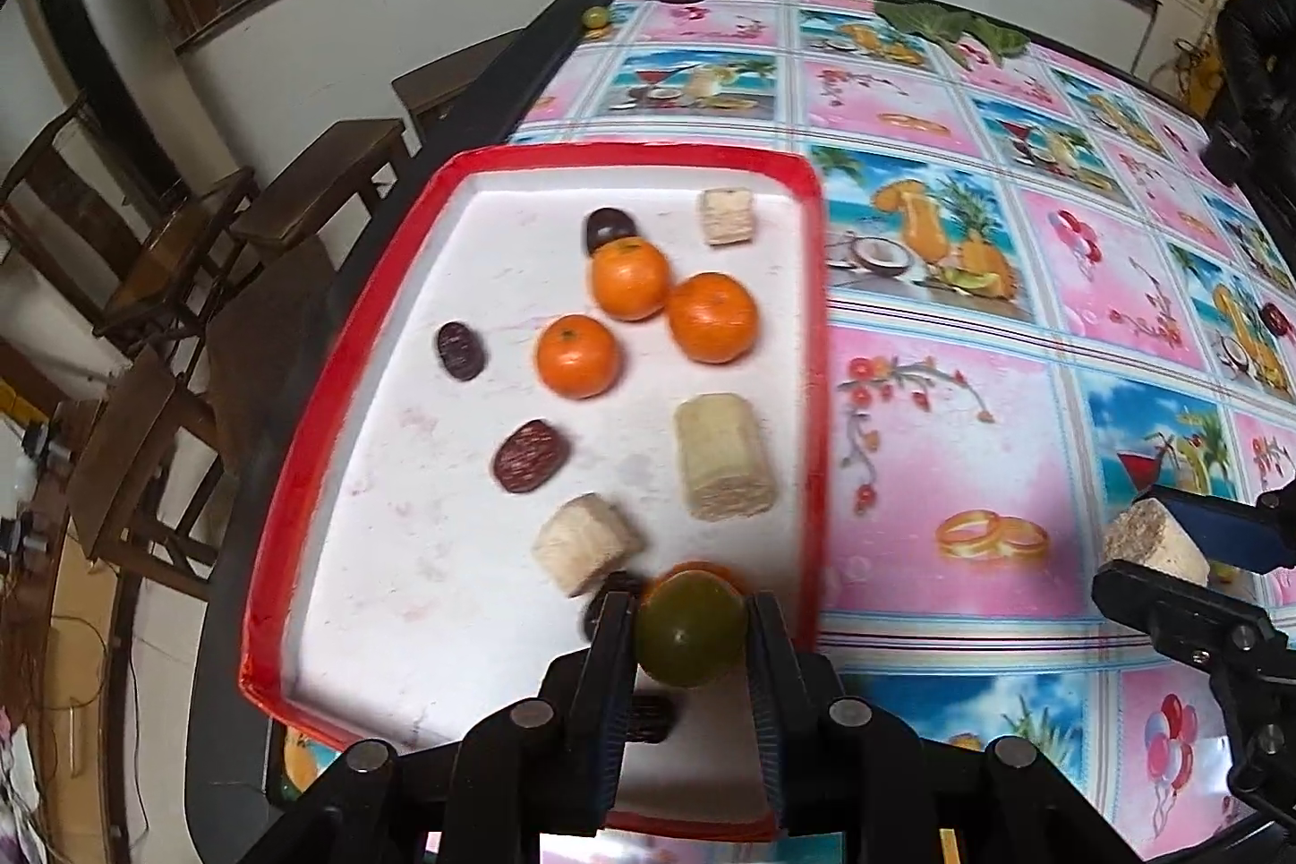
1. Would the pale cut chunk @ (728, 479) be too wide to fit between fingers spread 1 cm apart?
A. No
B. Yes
B.
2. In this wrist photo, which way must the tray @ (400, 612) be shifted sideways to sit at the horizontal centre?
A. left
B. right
B.
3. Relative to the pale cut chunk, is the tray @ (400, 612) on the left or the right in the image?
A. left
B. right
A.
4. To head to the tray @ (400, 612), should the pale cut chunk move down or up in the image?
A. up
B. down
B.
